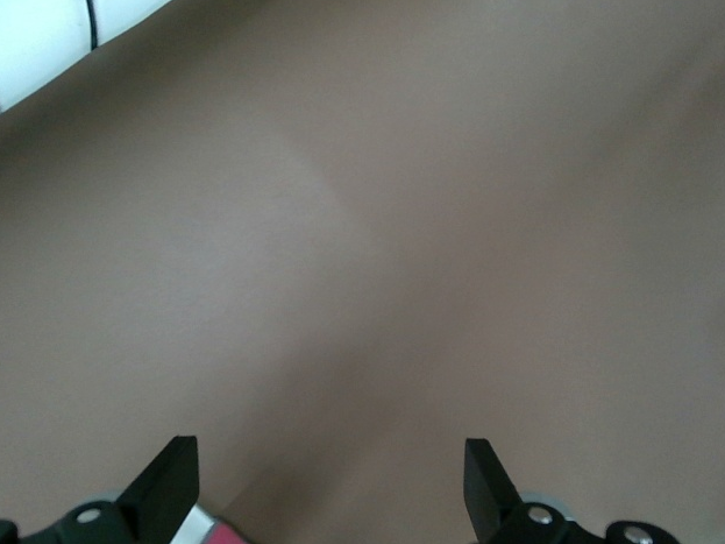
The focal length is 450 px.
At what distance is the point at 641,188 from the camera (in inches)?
25.53

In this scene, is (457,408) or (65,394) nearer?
(65,394)

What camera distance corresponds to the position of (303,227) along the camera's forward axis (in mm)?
521

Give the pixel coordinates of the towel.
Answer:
(228, 537)

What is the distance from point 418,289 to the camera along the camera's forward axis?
1.810 ft

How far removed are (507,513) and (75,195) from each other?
506 millimetres

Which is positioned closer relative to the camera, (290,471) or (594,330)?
(290,471)

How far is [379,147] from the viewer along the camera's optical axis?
551 mm

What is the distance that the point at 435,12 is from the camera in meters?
0.583

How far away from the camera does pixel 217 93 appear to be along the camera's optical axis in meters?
0.507

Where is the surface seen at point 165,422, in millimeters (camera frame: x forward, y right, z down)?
(471, -207, 158)

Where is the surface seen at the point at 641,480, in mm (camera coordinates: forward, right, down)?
(615, 385, 287)

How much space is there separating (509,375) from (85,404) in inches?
19.06

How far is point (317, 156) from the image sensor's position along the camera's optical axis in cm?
53.1

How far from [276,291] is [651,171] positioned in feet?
1.853

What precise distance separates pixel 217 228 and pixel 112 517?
0.421 metres

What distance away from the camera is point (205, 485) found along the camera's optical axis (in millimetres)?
476
